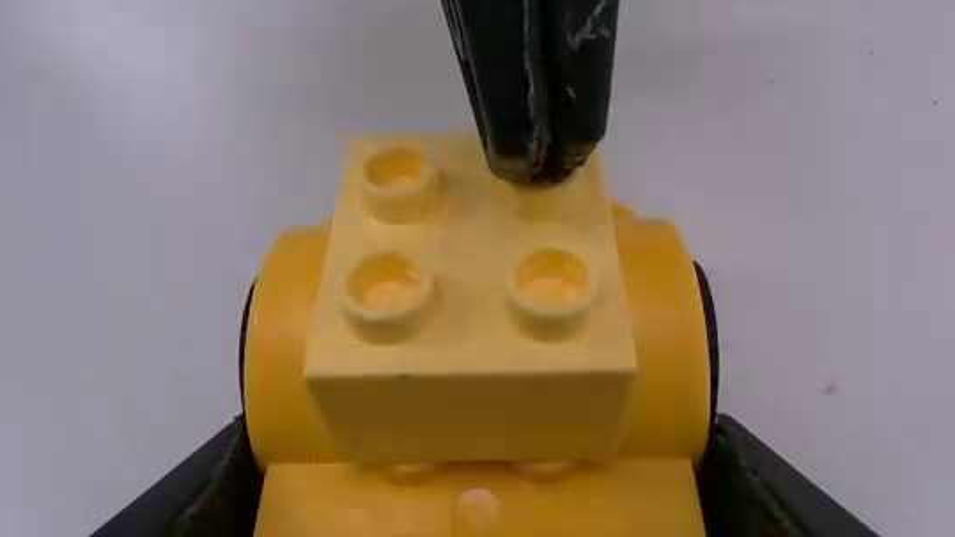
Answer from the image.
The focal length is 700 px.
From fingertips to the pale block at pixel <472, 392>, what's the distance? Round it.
0.03 m

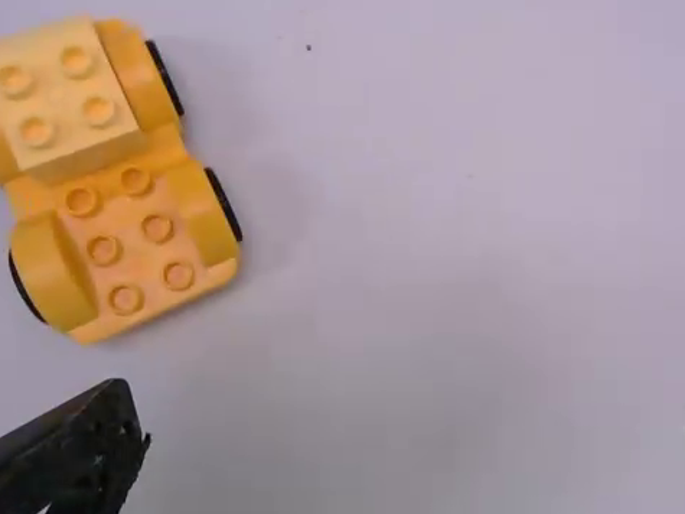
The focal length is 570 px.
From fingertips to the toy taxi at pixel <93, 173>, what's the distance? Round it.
0.13 m

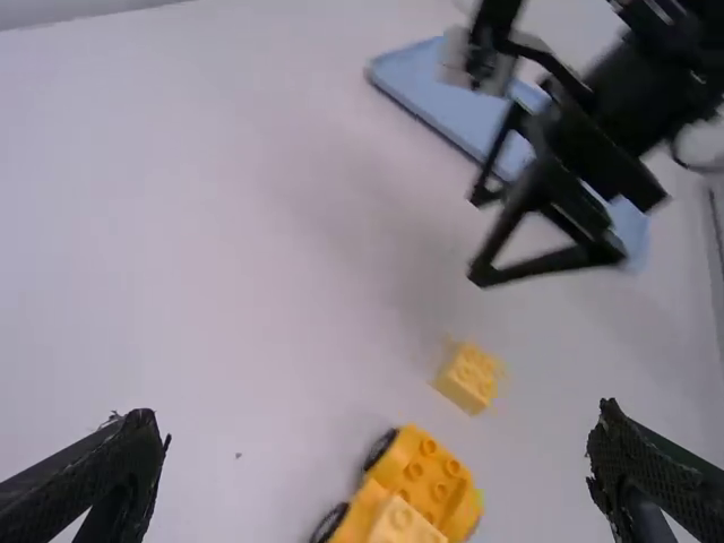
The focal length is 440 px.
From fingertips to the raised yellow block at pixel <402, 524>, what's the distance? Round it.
0.12 m

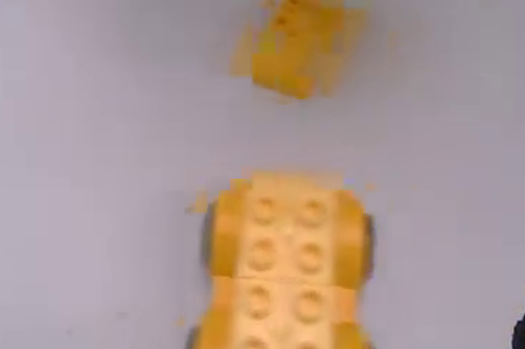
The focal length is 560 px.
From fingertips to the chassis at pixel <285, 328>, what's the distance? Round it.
0.08 m

